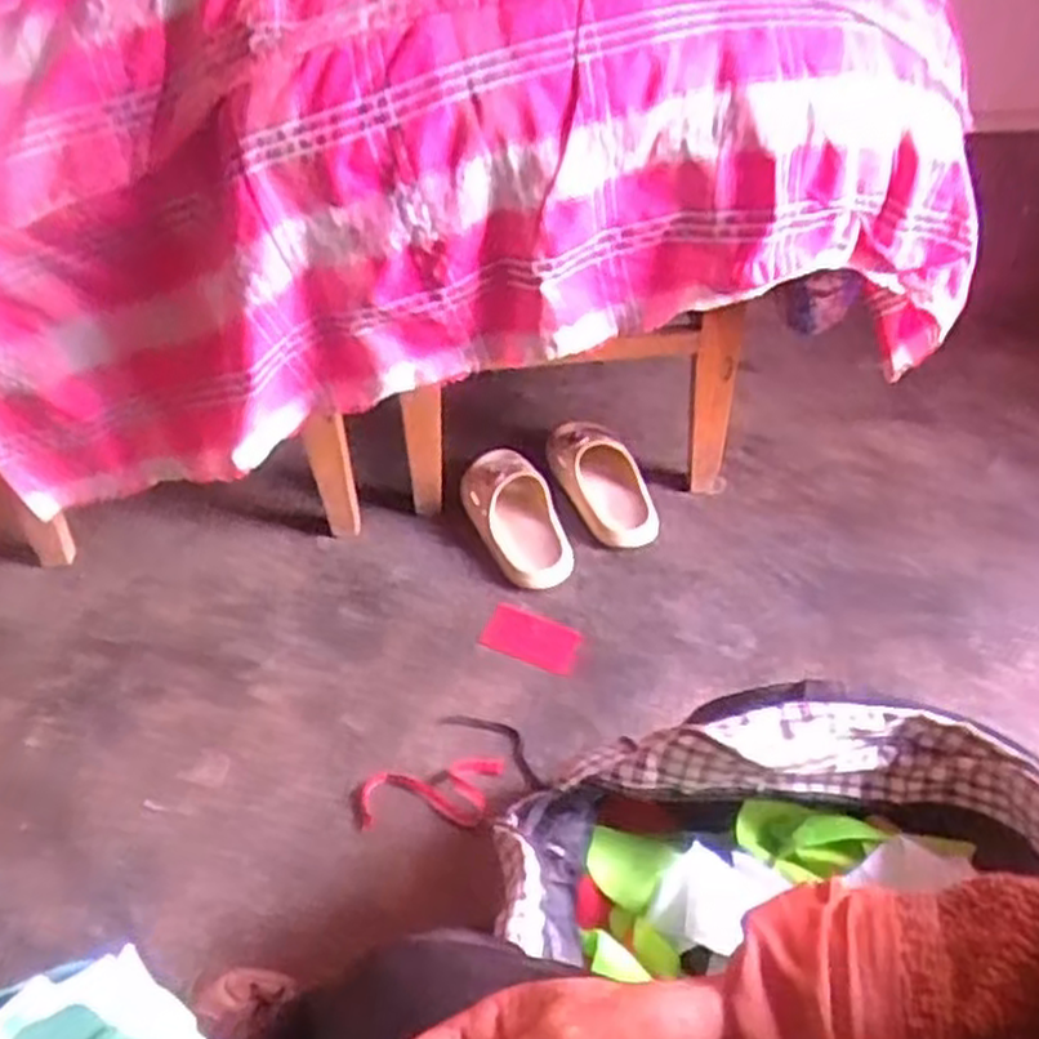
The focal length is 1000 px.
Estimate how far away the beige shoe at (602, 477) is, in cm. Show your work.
Edge pixels: (565, 422), (645, 547)
Actual span parallel to the image plane: about 18.3 cm
Span in pixels = sqrt((645 - 565)^2 + (547 - 422)^2) = 148 px
Depth = focal length * actual span / span in pixels = 1000 * 18.3 / 148 = 123.6 cm
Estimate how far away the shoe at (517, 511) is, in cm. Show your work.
Edge pixels: (480, 455), (558, 586)
Actual span parallel to the image plane: about 18.1 cm
Span in pixels = sqrt((558 - 480)^2 + (586 - 455)^2) = 152 px
Depth = focal length * actual span / span in pixels = 1000 * 18.1 / 152 = 119.1 cm
